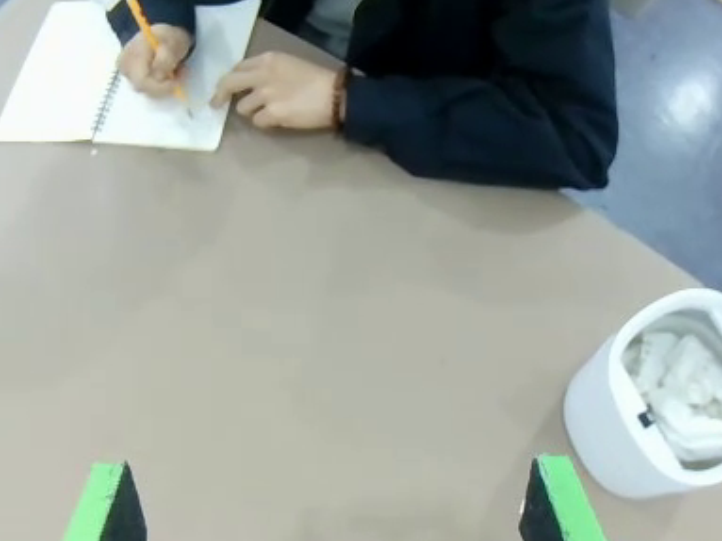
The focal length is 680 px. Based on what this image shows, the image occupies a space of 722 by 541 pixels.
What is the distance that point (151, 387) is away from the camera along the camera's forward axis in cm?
58.6

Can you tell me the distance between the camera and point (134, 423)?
0.574 meters

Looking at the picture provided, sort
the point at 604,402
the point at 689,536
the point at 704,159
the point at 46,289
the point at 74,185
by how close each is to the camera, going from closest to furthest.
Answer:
the point at 604,402 < the point at 689,536 < the point at 46,289 < the point at 74,185 < the point at 704,159

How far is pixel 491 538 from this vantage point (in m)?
0.524

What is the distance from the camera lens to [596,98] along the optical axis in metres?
0.581

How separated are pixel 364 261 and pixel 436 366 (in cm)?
11.7

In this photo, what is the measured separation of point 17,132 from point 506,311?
0.561m

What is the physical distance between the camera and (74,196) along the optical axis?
0.664 m

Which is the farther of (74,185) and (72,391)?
(74,185)

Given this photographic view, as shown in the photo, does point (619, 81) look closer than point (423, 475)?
No

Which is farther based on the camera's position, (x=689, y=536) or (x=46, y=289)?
(x=46, y=289)

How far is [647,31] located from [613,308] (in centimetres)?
158.1

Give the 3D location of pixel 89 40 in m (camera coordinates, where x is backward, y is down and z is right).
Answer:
(-0.742, -0.275, -0.322)

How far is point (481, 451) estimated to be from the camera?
55.2cm

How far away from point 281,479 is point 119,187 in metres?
0.334

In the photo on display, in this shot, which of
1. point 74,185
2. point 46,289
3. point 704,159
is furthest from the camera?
point 704,159

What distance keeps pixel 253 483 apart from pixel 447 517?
16.4 centimetres

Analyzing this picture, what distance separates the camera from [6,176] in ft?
2.232

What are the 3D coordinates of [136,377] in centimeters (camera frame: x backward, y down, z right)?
(-59.0, 9.4, -20.2)

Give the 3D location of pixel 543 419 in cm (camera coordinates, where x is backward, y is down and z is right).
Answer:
(-56.0, 12.6, 15.5)

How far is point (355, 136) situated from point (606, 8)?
264 millimetres

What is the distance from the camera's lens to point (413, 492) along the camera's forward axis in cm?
54.2

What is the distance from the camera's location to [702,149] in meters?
1.688
